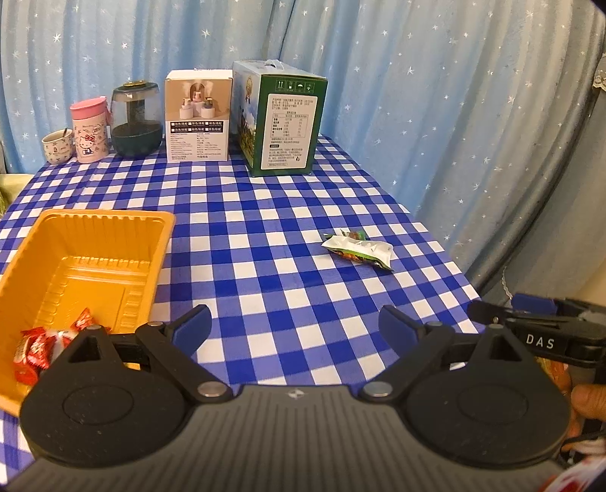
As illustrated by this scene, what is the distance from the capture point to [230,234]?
1.354 ft

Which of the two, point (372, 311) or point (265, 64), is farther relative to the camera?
point (265, 64)

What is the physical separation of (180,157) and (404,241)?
1.572ft

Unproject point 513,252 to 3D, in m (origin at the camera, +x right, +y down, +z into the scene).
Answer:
(1.053, 0.062, 1.064)

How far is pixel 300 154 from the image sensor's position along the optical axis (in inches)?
21.53

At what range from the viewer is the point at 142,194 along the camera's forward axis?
0.45 metres

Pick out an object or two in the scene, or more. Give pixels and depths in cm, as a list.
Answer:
- small green wrapped candy (354, 234): 44.0 cm
- orange plastic tray (81, 273): 30.3 cm
- spoon (64, 132): 47.4 cm
- dark jar (135, 121): 51.1 cm
- pink Hello Kitty cup (90, 131): 47.7 cm
- green carton (282, 125): 49.2 cm

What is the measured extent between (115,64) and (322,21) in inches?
24.89

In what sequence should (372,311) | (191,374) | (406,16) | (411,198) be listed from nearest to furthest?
(191,374)
(372,311)
(406,16)
(411,198)

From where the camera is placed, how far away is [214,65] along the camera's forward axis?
2.284 feet

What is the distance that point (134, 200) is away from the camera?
0.43 m

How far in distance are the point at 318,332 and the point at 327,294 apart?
6.0 cm

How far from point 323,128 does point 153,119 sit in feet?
1.74

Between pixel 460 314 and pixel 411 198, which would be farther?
pixel 411 198

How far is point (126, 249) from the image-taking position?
0.33m

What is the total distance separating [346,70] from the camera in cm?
73.0

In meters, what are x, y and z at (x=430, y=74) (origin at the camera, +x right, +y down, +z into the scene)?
(0.427, -0.520, 0.707)

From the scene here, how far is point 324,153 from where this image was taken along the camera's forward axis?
0.69 m
